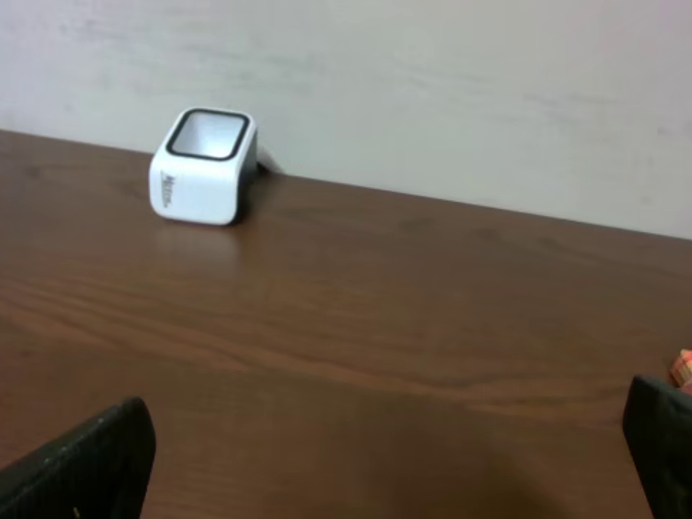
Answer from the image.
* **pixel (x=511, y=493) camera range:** 262 mm
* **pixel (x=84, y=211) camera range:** 489 mm
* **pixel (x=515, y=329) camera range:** 395 mm
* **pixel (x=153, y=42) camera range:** 559 mm
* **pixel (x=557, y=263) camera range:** 502 mm
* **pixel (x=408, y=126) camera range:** 570 mm
